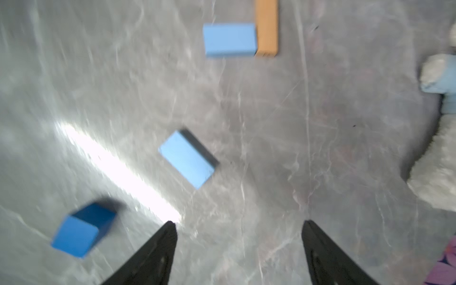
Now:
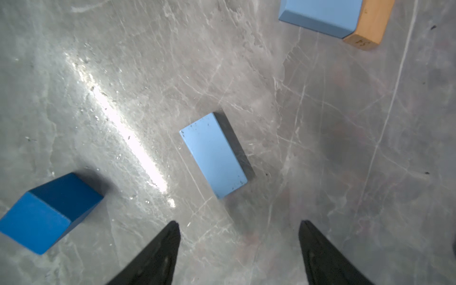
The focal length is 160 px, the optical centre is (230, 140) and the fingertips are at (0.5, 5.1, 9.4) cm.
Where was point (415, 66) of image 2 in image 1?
[314, 56]
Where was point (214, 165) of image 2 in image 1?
[188, 166]
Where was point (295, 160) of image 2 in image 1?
[249, 146]
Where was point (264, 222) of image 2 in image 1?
[240, 199]
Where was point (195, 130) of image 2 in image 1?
[168, 146]
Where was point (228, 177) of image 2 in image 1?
[200, 171]
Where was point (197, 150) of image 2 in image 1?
[174, 160]
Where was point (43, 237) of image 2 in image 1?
[80, 244]
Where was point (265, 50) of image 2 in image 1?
[204, 79]
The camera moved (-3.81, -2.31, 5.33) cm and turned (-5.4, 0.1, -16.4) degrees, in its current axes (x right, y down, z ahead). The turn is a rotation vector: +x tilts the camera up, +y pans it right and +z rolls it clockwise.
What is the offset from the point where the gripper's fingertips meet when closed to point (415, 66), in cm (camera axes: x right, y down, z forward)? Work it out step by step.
Match in image 1: (314, 56)
Lens distortion: small
Without the rotation = (314, 56) rotated by (5.4, -0.1, 16.4) degrees = (341, 65)
Shift in x = 341 - 415 = -74 px
Pixels from centre = 341 - 230 = 111 px
Depth = (focal length · move right - pixels from centre · move ahead) / shift = (160 · (-3.81) - 111 · 5.33) / (-74) = (-609.6 - 591.63) / (-74) = -1201.23 / (-74) = 16.2 cm
Right of the camera ≈ 18.8 cm
Down from the camera ≈ -7.0 cm
Offset = (right, down, depth) - fingertips = (18.8, -7.0, 16.2) - (0.5, 5.1, 9.4) = (18.3, -12.1, 6.8) cm
Between the fingers? no
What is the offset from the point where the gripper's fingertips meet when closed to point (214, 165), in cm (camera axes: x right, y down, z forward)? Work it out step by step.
Match in image 1: (188, 166)
Lens distortion: small
Without the rotation = (188, 166) rotated by (5.4, -0.1, 16.4) degrees = (185, 138)
Shift in x = 185 - 214 = -29 px
Pixels from centre = 185 - 230 = -45 px
Depth = (focal length · move right - pixels from centre · move ahead) / shift = (160 · (-3.81) - (-45) · 5.33) / (-29) = (-609.6 - (-239.85)) / (-29) = -369.75 / (-29) = 12.8 cm
Right of the camera = (x - centre x) · depth / focal length = (214 - 230) · 12.8 / 160 = -1.3 cm
Down from the camera = (y - centre y) · depth / focal length = (165 - 140) · 12.8 / 160 = 2.0 cm
Offset = (right, down, depth) - fingertips = (-1.3, 2.0, 12.8) - (0.5, 5.1, 9.4) = (-1.8, -3.1, 3.4) cm
Between the fingers? no
